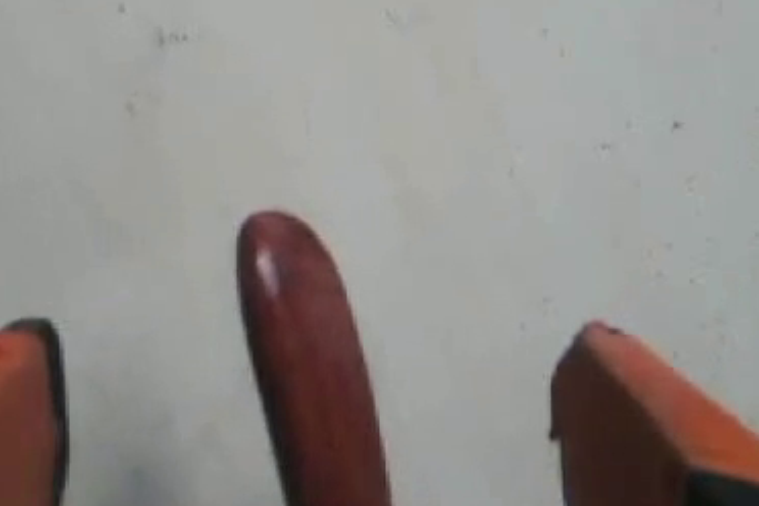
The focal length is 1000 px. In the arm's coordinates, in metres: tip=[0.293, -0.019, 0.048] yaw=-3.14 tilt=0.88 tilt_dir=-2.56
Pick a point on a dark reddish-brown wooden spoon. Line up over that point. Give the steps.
Dark reddish-brown wooden spoon: pixel (302, 335)
Spot straight below the gripper: (325, 394)
Offset right in the picture: about -0.004 m
Offset up in the picture: about 0.008 m
Picture right, in the arm's axes = (cos(yaw), sin(yaw)) = (cos(-3.14), sin(-3.14)) = (-1.000, -0.002)
Picture up, in the arm's axes = (-sin(yaw), cos(yaw)) = (0.002, -1.000)
Move = offset right * picture right + offset up * picture up = -0.004 * (-1.000, -0.002) + 0.008 * (0.002, -1.000) = (0.004, -0.008) m
Target = tip + move = (0.293, -0.019) + (0.004, -0.008) = (0.297, -0.027) m
Length of the move = sqrt(0.004^2 + (-0.008)^2) = 0.009 m
Lined up already (within 0.02 m)? 0.009 < 0.02, so yes
